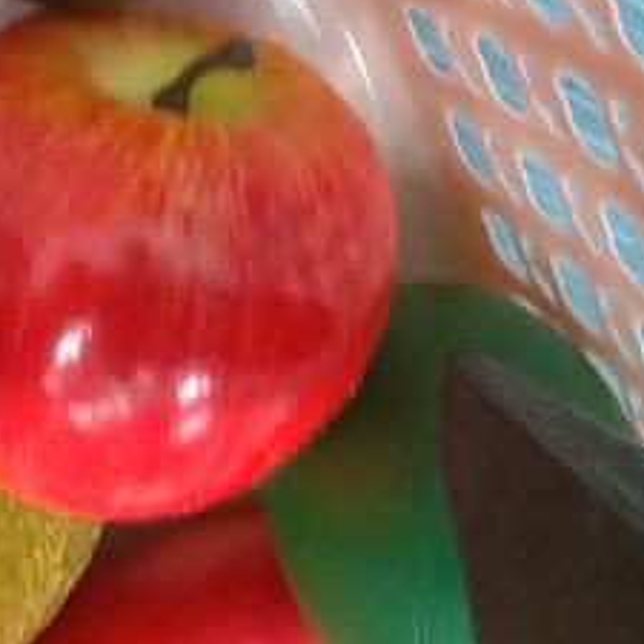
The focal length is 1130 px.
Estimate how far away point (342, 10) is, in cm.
20.4
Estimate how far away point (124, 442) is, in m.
0.144
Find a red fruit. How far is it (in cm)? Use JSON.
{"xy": [138, 207], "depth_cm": 13.9}
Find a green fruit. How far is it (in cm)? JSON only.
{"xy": [362, 510], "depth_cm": 17.5}
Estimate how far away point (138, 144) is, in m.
0.142
